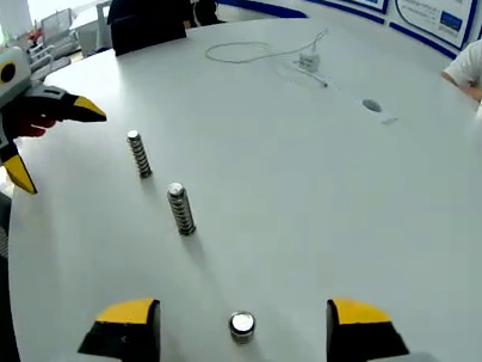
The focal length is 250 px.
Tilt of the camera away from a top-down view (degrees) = 43
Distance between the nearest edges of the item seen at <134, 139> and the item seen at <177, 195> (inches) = 3.2
